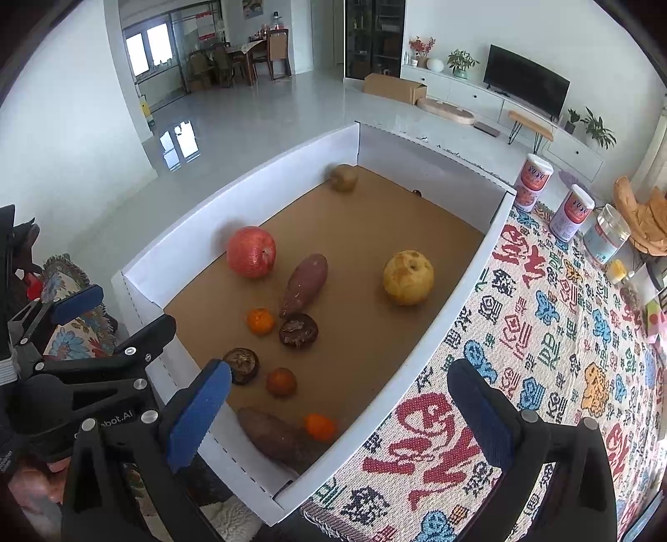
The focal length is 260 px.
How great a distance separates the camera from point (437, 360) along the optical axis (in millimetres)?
282

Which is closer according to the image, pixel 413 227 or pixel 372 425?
pixel 372 425

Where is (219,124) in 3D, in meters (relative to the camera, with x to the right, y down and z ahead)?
(-1.147, -1.588, 1.955)

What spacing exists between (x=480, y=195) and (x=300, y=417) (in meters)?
0.40

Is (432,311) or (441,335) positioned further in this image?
(432,311)

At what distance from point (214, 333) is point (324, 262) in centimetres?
16.7

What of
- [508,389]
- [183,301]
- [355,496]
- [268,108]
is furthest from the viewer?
[268,108]

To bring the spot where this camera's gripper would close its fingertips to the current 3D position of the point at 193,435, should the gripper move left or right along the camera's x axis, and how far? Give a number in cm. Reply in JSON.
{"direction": "left", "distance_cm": 5.3}

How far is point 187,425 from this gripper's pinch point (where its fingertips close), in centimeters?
8.1

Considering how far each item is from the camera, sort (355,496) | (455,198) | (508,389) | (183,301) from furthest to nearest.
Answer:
1. (455,198)
2. (183,301)
3. (508,389)
4. (355,496)

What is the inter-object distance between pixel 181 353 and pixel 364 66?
348.4 cm

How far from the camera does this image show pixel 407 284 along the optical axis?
279 millimetres

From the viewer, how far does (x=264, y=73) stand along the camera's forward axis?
2930 millimetres

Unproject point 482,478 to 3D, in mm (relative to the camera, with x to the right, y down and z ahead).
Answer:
(169, 221, 199)

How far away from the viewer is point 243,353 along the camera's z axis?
10.29 inches

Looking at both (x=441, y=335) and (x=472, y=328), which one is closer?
(x=441, y=335)

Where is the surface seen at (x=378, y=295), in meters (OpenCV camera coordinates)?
(0.053, 0.010, 0.324)

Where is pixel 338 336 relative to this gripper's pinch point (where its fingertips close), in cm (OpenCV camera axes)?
(0.1, 2.1, 16.6)

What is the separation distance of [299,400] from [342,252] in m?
0.21

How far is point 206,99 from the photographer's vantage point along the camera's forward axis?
8.724 ft

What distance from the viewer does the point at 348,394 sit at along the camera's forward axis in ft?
0.85

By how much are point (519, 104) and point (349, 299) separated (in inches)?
110.01

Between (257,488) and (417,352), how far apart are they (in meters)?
0.16

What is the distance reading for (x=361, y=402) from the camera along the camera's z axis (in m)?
0.26

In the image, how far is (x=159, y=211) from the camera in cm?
128.2

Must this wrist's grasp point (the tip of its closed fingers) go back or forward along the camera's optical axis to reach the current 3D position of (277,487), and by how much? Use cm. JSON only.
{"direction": "forward", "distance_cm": 2.2}

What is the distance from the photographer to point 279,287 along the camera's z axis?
0.33 metres
